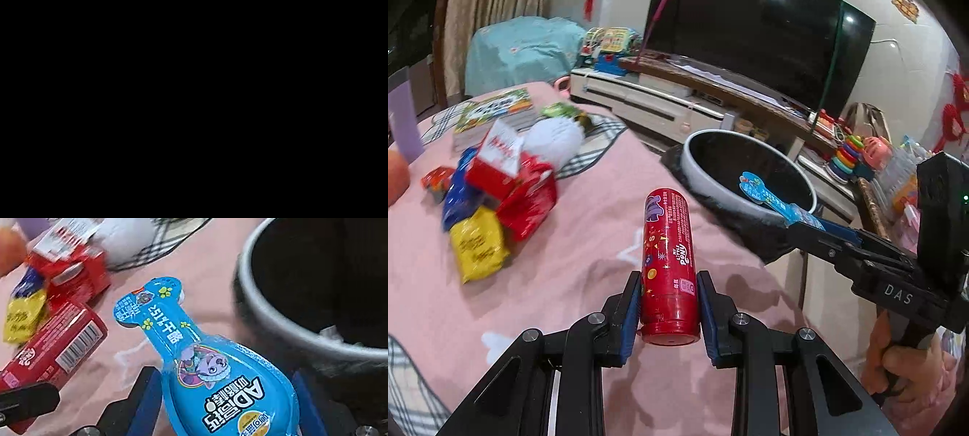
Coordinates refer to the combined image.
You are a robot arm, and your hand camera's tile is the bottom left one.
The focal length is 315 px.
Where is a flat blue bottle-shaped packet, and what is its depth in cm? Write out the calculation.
Position in the image: (218, 377)
Opposite edges: (169, 421), (238, 344)
Size in the image = √((238 − 169)² + (421 − 344)²) = 103 px
True size ≈ 3.9 cm
Depth = focal length × true size ÷ size in the image = 315 × 3.9 ÷ 103 = 11.9 cm
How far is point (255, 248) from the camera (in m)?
0.243
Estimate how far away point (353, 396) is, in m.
0.142
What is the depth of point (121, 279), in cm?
32.1
